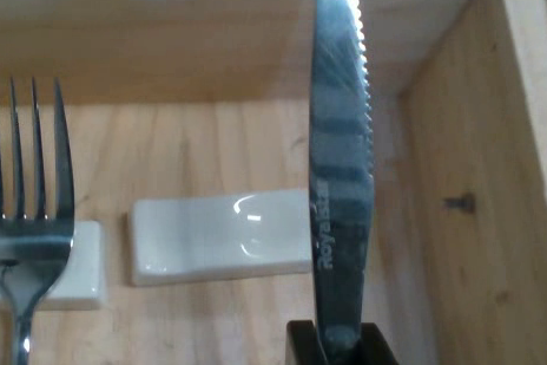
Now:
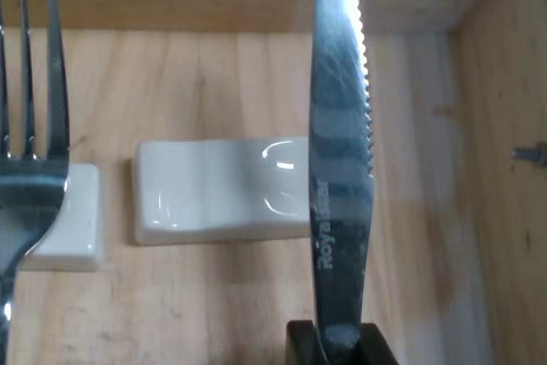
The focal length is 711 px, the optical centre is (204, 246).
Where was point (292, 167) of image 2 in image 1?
[260, 218]
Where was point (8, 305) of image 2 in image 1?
[27, 340]
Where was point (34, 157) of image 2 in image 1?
[46, 217]
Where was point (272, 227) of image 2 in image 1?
[249, 268]
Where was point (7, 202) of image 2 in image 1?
[24, 258]
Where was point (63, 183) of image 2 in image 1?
[69, 240]
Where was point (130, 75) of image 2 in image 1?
[125, 141]
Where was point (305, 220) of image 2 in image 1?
[275, 262]
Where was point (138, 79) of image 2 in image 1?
[132, 145]
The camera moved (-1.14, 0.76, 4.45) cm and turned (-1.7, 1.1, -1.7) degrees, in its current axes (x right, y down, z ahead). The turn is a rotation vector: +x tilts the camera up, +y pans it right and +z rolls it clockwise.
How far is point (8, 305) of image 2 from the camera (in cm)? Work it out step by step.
In image 1: (27, 340)
Lens distortion: small
Corrected for the turn = (27, 340) rotated by (1.7, -1.1, 1.7) degrees = (11, 314)
Shift in y = 314 - 305 = 9 px, too small to triangulate
Depth by eye ≈ 22.6 cm
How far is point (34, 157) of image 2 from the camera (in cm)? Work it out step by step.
In image 1: (46, 217)
Lens distortion: small
Corrected for the turn = (46, 217) rotated by (1.7, -1.1, 1.7) degrees = (33, 191)
Shift in y = 191 - 157 = 34 px
Pixels from centre = 191 - 246 = -55 px
Depth = (focal length * move down - pixels from centre * move ahead) / shift = (711 * 0.76 - (-55) * 4.45) / 34 = (540.36 - (-244.75)) / 34 = 785.11 / 34 = 23.1 cm
